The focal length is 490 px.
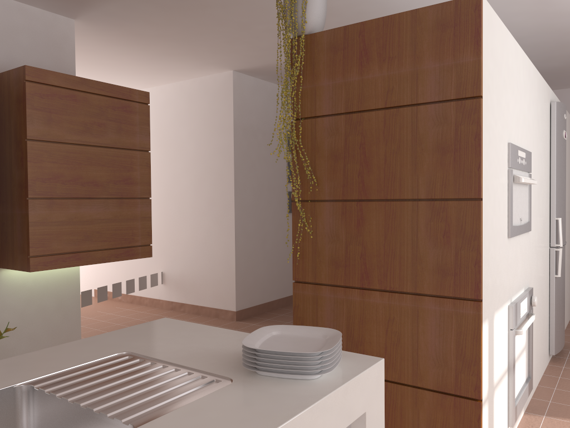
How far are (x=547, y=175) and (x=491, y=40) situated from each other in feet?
5.88

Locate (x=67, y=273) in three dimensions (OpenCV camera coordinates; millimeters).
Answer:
(-1530, 420, 3465)

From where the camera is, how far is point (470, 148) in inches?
77.0

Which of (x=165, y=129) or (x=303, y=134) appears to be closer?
(x=303, y=134)

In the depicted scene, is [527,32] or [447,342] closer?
[447,342]

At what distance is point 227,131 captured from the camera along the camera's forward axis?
4.95 m

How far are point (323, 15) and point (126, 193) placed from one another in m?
1.84

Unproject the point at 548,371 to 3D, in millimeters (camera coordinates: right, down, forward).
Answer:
(1821, 1092, 3417)

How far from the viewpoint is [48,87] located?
9.72 ft

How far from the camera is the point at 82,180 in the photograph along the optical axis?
3.15 m

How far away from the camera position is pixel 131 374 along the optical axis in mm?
1171

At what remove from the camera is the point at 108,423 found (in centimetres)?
95

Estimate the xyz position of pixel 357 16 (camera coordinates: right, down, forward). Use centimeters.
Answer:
(51, -139, 350)

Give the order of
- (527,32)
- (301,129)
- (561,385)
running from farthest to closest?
(527,32) > (561,385) > (301,129)

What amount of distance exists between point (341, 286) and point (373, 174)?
0.55 metres

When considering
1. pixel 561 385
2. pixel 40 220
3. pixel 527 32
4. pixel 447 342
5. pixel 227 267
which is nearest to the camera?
pixel 447 342

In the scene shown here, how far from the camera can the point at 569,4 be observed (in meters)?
3.31

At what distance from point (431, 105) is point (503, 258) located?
2.65ft

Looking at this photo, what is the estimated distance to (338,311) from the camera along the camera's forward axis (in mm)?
2317

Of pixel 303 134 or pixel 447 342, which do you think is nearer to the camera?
pixel 447 342

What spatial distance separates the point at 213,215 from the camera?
5.09 metres

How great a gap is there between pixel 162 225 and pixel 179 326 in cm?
407

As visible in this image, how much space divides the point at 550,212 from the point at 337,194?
215 centimetres
